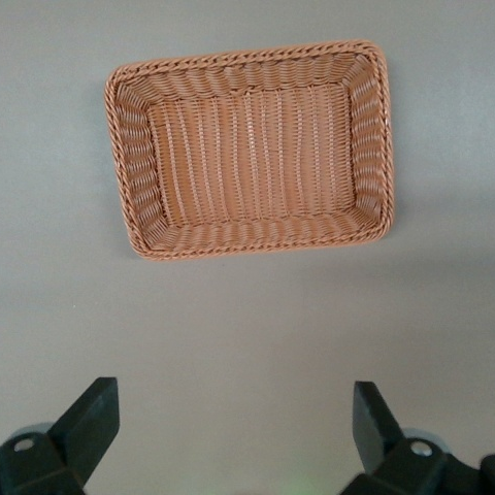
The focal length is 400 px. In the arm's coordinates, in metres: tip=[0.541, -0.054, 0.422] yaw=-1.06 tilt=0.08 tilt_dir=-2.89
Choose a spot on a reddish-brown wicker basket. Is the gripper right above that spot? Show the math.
Reddish-brown wicker basket: at (257, 150)
Spot straight below the gripper: (260, 252)
Gap right in the picture ≈ -0.001 m
Gap up in the picture ≈ 0.135 m
Picture right, in the arm's axes = (cos(yaw), sin(yaw)) = (cos(-1.06), sin(-1.06)) = (0.489, -0.872)
Picture up, in the arm's axes = (-sin(yaw), cos(yaw)) = (0.872, 0.489)
Move = gap right * picture right + gap up * picture up = -0.001 * (0.489, -0.872) + 0.135 * (0.872, 0.489) = (0.117, 0.067) m
New position = tip + move = (0.541, -0.054) + (0.117, 0.067) = (0.658, 0.013) m
Distance to move = sqrt(0.117^2 + 0.067^2) = 0.135 m
Lined up (within 0.02 m)? 0.135 >= 0.02, so no
